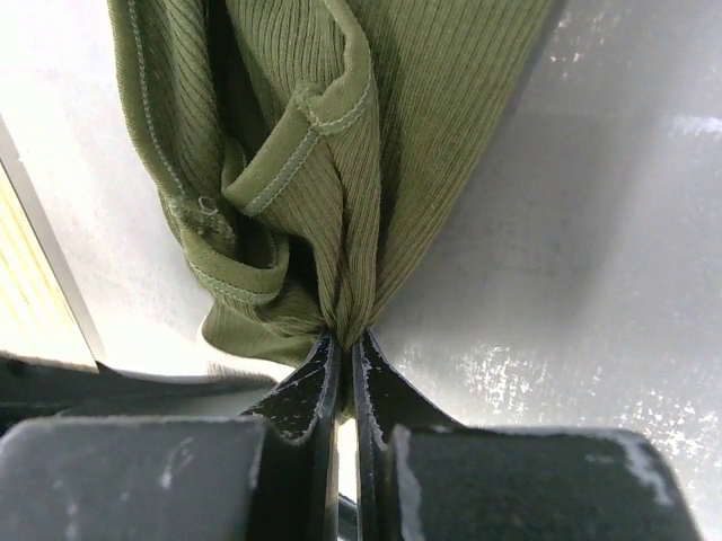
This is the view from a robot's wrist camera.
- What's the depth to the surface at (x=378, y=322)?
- approx. 14.5 centimeters
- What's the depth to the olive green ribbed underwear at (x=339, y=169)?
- approx. 10.3 centimeters
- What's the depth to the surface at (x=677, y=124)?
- approx. 8.1 centimeters
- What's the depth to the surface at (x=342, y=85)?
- approx. 9.2 centimeters
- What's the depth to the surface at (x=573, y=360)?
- approx. 11.5 centimeters
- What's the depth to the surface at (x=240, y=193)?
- approx. 10.5 centimeters
